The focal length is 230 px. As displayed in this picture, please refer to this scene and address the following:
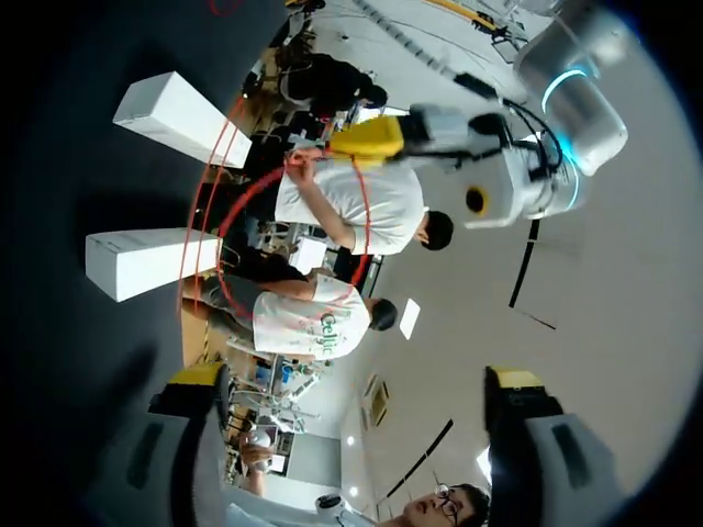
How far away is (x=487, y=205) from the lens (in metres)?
0.17

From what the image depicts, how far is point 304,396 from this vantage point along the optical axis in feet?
15.26

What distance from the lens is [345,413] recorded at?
479.1 cm

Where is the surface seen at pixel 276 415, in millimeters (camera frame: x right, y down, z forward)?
(-1046, 1889, 2407)

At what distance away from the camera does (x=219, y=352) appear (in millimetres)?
2384

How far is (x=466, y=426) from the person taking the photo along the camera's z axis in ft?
5.16

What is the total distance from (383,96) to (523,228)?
1685 millimetres

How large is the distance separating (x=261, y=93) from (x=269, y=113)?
346mm

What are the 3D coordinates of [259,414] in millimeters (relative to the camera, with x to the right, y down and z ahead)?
(-1188, 1771, 2220)

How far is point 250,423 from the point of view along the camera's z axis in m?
1.68

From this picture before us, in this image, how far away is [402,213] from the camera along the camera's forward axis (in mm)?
950

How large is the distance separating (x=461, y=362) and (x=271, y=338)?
74.82 inches

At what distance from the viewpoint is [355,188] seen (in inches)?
34.92

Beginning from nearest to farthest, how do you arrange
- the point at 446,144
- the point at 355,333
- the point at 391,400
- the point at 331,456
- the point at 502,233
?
the point at 446,144, the point at 355,333, the point at 502,233, the point at 391,400, the point at 331,456

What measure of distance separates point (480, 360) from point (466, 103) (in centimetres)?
314.4

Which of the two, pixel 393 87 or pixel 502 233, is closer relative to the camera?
pixel 502 233

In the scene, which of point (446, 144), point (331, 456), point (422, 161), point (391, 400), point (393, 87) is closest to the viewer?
point (446, 144)

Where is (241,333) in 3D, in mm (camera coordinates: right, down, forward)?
(-647, 359, 1136)

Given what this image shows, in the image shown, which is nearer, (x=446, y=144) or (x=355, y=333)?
(x=446, y=144)

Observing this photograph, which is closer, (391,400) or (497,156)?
(497,156)

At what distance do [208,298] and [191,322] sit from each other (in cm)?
94.4

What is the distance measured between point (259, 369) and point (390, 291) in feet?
11.41

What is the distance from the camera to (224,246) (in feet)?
4.10
